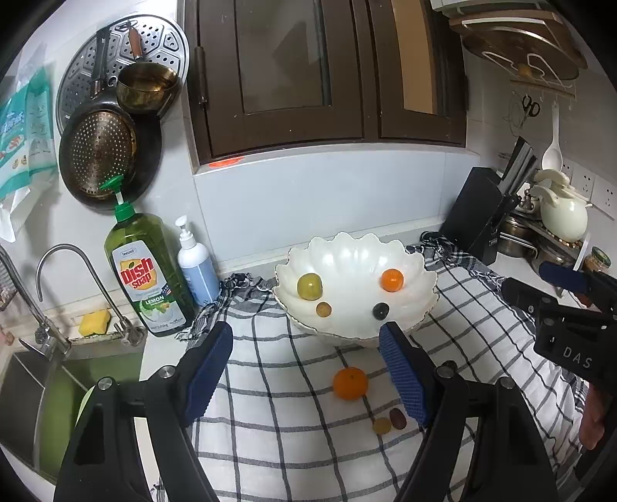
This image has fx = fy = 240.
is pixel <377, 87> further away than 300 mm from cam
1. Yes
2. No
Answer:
1. Yes
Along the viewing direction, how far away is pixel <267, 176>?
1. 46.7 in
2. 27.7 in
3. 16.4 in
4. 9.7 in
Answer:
3. 16.4 in
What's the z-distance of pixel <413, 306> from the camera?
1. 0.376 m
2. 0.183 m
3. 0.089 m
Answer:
1. 0.376 m
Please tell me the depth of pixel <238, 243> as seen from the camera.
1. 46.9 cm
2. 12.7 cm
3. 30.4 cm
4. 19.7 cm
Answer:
1. 46.9 cm
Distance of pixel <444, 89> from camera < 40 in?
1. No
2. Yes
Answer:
2. Yes
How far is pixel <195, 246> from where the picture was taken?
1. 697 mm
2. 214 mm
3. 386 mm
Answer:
3. 386 mm
